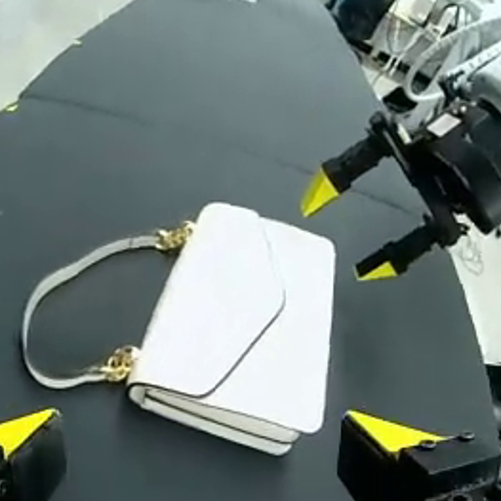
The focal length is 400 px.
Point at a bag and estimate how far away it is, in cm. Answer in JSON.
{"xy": [231, 326], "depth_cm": 30.0}
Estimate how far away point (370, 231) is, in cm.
52.5
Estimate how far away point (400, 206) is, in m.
0.595
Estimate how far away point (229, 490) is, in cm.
28.0
